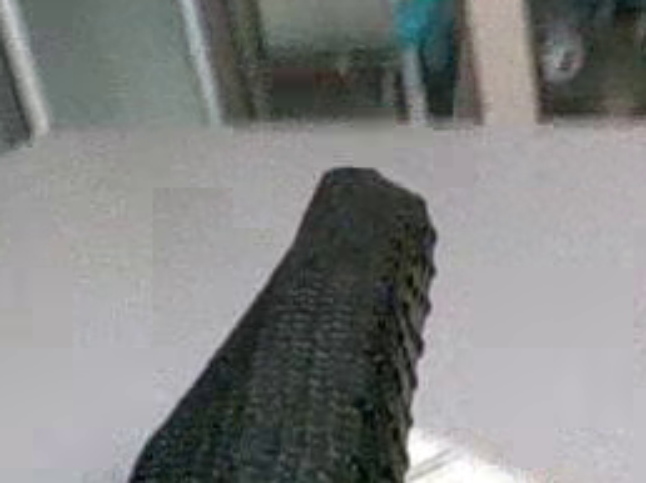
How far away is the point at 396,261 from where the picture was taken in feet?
0.28

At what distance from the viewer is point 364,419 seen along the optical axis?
0.07 meters

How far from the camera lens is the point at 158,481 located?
0.220ft

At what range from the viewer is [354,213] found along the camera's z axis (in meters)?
0.09

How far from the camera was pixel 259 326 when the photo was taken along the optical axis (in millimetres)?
75

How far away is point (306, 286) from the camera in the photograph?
0.08 meters

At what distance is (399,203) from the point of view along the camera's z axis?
0.10 m
